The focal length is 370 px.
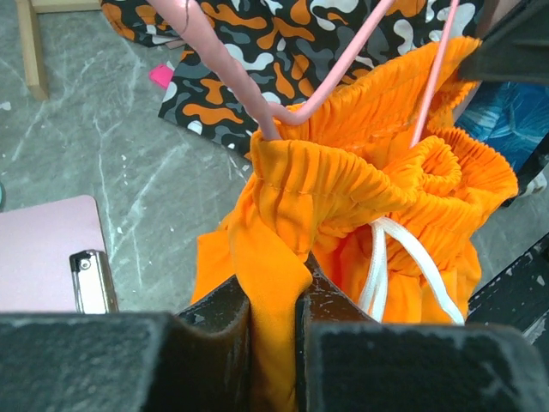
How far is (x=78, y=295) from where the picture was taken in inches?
13.16

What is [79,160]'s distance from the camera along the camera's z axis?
39.7 centimetres

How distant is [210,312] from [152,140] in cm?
37.1

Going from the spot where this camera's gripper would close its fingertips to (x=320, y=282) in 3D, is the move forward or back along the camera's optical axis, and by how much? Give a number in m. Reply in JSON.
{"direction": "back", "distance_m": 0.049}

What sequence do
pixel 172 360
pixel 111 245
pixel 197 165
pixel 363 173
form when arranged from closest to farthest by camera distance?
pixel 172 360, pixel 363 173, pixel 111 245, pixel 197 165

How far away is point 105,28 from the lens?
477mm

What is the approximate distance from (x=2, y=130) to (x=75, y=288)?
0.635 feet

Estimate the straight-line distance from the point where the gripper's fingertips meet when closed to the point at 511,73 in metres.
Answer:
0.197

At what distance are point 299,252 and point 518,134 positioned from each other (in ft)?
1.185

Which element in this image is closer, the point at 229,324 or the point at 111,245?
the point at 229,324

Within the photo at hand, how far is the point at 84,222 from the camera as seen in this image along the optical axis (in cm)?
36.7

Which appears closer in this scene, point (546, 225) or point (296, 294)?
point (296, 294)

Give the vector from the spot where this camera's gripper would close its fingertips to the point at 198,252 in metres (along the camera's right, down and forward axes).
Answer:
(-0.077, 0.027, 0.212)

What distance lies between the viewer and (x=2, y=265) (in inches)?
13.41

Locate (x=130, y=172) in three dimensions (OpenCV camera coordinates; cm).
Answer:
(-14.9, -3.5, 39.9)

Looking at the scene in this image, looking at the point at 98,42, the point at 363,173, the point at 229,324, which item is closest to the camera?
the point at 229,324

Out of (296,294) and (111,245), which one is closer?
(296,294)

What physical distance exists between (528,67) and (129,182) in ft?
1.184

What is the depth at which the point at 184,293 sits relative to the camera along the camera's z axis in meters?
0.354

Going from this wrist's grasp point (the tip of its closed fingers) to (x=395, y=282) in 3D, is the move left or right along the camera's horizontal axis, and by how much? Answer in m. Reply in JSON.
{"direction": "right", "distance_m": 0.048}

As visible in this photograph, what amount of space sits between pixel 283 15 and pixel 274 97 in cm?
9.5

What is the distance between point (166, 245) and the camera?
372 mm

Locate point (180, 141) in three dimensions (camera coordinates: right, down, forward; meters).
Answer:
(-0.104, -0.072, 0.424)

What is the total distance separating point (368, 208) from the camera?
0.407 ft

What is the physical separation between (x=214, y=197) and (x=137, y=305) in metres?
0.129

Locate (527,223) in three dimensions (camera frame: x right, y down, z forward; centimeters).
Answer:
(32.6, 2.3, 44.9)

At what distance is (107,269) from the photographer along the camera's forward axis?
350 mm
